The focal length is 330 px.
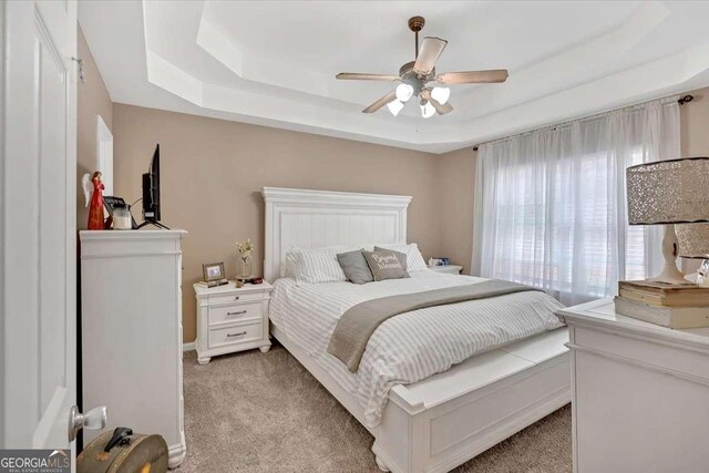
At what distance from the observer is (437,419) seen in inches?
62.8

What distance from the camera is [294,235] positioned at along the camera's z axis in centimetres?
372

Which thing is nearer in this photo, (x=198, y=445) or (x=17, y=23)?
(x=17, y=23)

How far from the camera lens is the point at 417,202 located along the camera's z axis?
195 inches

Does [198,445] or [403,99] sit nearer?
[198,445]

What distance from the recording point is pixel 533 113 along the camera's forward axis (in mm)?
3635

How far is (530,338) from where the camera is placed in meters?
2.36

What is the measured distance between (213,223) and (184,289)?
720 mm

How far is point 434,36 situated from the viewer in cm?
276

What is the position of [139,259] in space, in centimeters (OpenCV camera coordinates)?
(-107, 12, 162)

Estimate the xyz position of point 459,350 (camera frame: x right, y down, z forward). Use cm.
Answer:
(61, 66, 190)

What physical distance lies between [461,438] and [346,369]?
2.35ft

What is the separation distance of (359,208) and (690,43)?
321 centimetres

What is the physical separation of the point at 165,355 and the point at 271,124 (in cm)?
269

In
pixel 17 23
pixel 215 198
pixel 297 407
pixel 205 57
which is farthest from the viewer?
pixel 215 198

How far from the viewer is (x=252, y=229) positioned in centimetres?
362

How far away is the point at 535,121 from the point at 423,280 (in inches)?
85.8

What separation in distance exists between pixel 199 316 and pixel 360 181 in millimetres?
2509

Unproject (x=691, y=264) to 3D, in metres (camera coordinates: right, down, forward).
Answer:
(2.84, 0.23, 2.76)

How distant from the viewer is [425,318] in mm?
1982

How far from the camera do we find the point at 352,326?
2.03 meters

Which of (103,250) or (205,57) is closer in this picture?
(103,250)

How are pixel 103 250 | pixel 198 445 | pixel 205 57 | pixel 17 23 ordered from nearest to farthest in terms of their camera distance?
pixel 17 23 → pixel 103 250 → pixel 198 445 → pixel 205 57
